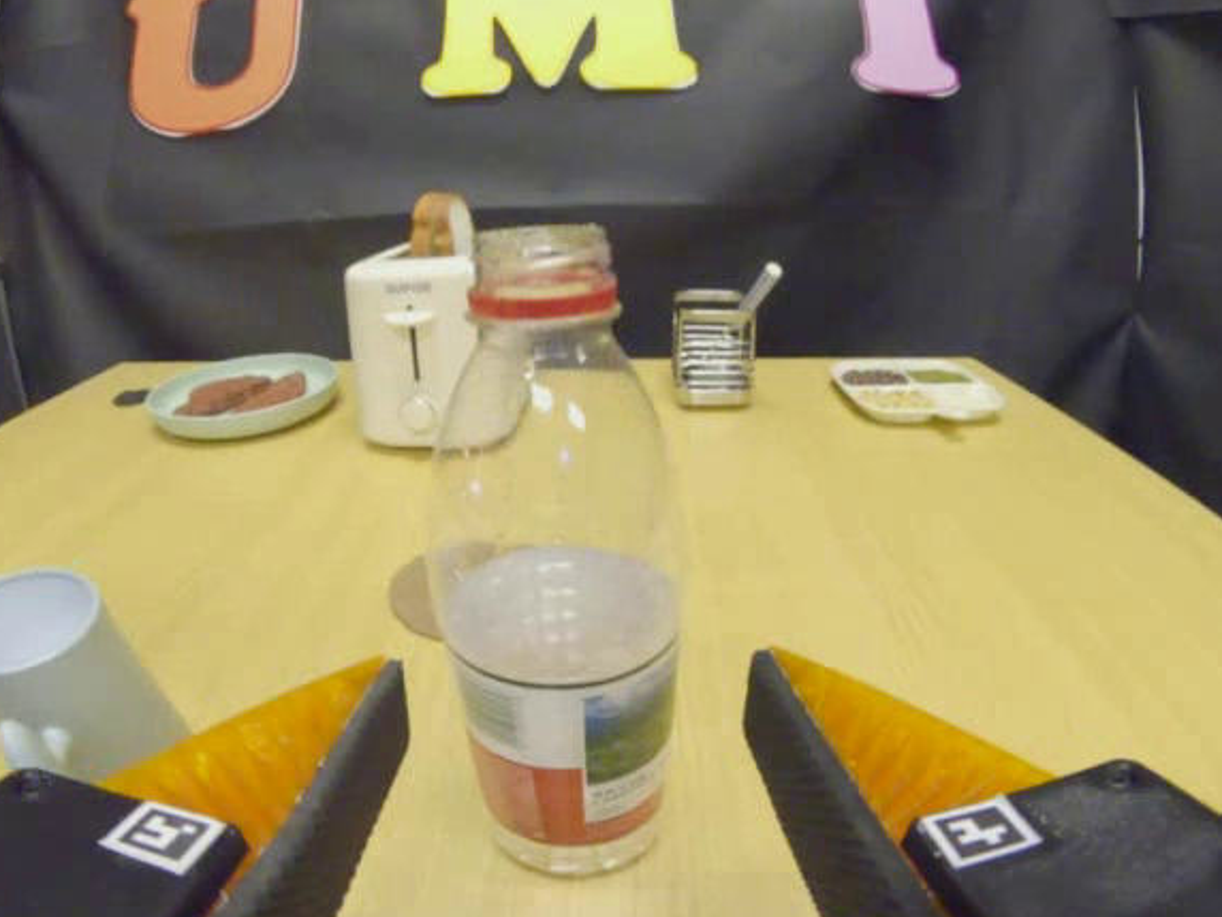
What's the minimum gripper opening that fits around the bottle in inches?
2.3
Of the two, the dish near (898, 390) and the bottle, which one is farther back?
dish
